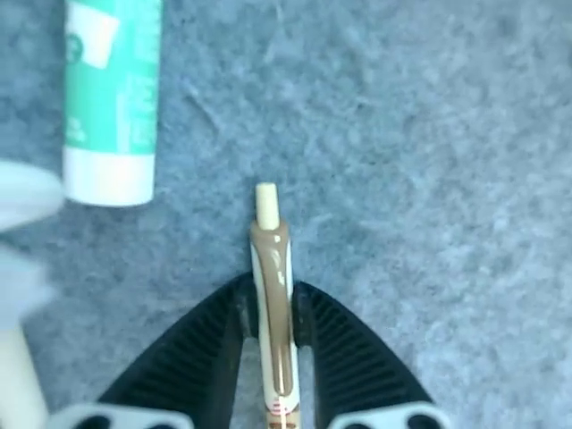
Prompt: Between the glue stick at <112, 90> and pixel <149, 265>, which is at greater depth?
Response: pixel <149, 265>

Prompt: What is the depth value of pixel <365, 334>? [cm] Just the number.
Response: 10.0

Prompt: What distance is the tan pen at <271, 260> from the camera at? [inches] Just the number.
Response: 4.4

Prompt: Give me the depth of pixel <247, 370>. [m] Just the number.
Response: 0.123

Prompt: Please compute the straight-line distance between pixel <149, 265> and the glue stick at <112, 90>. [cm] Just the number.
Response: 5.1

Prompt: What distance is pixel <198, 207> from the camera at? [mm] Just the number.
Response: 113

